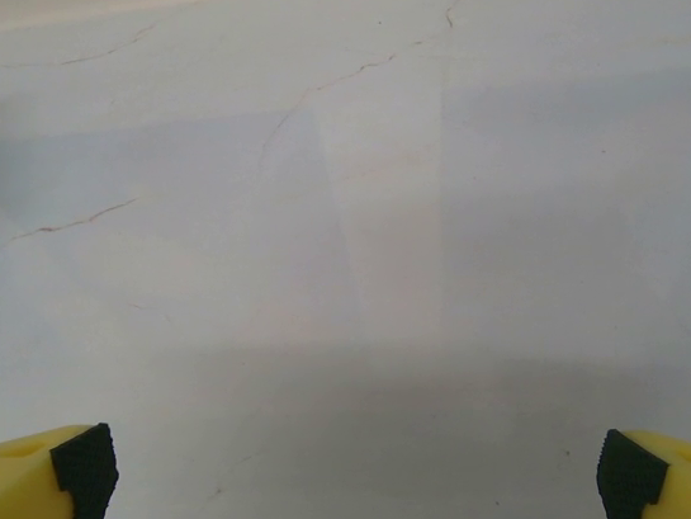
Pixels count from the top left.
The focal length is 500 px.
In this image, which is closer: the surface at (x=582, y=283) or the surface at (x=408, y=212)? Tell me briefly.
The surface at (x=582, y=283) is closer to the camera.
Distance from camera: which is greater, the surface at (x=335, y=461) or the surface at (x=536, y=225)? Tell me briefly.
The surface at (x=536, y=225) is the more distant one.
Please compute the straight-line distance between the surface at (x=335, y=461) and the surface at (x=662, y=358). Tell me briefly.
Estimated: 110 millimetres.
